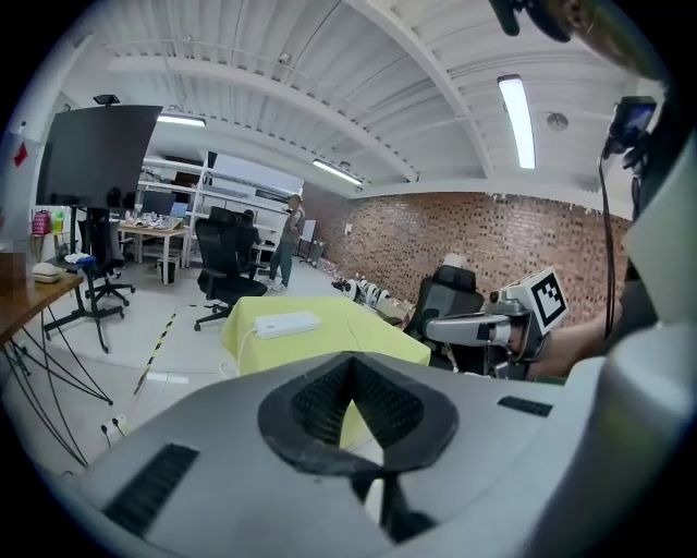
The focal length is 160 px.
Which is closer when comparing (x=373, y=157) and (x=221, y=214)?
(x=221, y=214)

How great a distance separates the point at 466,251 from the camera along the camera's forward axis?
7.067ft

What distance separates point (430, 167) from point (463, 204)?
1.01 m

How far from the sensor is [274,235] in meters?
4.24

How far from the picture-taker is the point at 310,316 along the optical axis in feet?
1.98

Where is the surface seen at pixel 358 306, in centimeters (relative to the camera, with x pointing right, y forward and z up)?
(5.5, 92.4, -18.9)

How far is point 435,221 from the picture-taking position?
260.4cm

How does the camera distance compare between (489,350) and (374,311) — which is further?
(374,311)

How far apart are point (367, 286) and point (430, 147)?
275.3 cm

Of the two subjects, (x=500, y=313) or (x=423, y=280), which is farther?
(x=423, y=280)

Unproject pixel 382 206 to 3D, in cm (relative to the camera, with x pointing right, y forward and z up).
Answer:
(77.9, 362.3, 156.4)

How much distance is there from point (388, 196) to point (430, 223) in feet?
4.42

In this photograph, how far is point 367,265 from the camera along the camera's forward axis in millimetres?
3811

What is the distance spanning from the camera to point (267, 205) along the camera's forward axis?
3.01 metres

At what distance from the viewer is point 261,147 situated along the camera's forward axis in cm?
275.2

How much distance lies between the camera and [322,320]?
657 millimetres

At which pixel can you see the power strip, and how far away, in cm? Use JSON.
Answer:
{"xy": [285, 324], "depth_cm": 50.2}

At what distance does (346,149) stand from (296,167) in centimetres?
130.7
